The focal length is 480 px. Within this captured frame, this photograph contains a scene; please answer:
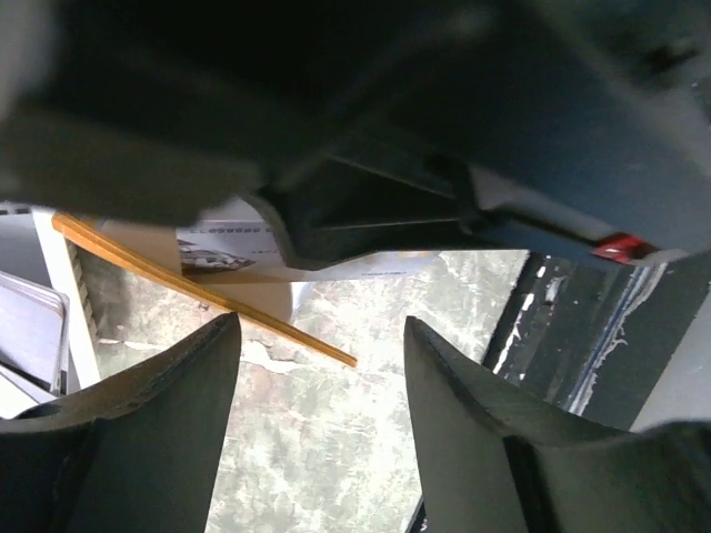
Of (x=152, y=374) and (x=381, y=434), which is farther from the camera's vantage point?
(x=381, y=434)

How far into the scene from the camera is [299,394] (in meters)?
0.261

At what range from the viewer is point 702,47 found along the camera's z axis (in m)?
0.040

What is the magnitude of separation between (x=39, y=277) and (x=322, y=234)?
154 millimetres

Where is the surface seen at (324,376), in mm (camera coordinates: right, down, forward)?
(-17, 60, 260)

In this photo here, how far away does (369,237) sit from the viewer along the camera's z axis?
11.8 centimetres

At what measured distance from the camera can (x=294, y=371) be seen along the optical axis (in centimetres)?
25.5

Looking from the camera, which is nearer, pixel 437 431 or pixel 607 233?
pixel 607 233

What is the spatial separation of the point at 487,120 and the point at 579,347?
0.283 meters

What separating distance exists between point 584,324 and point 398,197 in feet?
0.772

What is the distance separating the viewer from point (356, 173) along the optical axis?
0.088 meters

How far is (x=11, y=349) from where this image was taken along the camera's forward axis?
17.6 centimetres

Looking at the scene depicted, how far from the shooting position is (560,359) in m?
0.292

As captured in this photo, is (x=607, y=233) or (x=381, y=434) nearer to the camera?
(x=607, y=233)

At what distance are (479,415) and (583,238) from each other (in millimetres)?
31

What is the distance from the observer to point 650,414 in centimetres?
32.6

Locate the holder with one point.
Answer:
[204, 293]

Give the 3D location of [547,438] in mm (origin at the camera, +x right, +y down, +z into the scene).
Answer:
(24, 22, 61)
